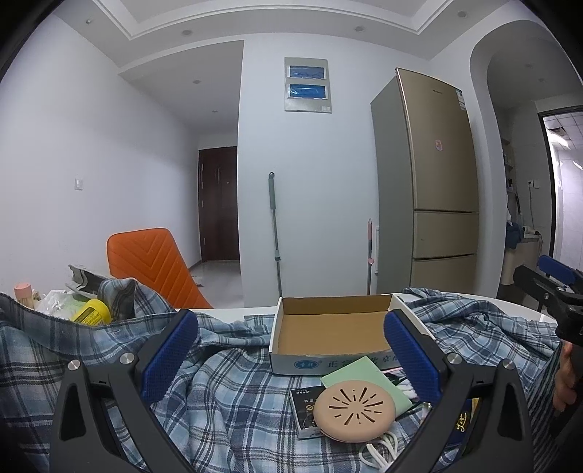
- Find the fridge and give the pixel.
= [433, 182]
